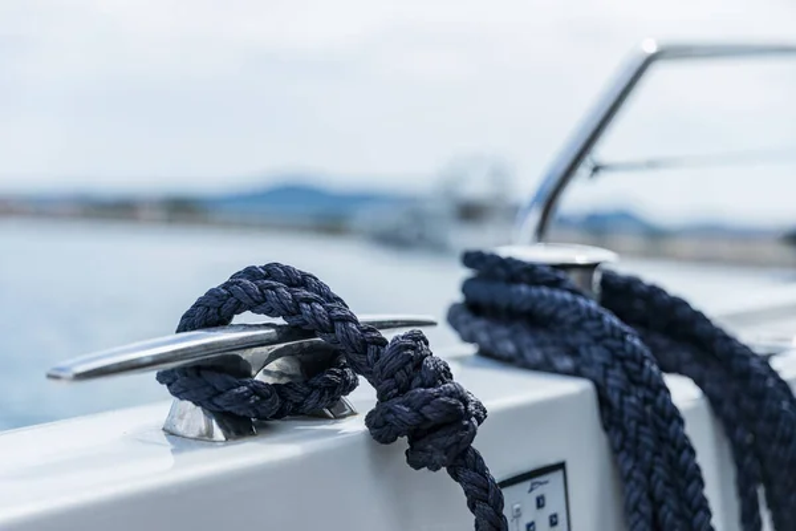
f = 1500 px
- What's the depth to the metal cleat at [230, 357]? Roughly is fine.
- 1.0 meters.
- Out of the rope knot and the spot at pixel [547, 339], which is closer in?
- The rope knot.
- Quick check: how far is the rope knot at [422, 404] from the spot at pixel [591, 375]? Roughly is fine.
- 0.3 meters.
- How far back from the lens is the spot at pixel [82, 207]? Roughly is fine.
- 1.4 meters.
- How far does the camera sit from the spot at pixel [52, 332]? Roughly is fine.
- 1.4 meters.
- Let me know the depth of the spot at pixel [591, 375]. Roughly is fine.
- 1.2 meters.
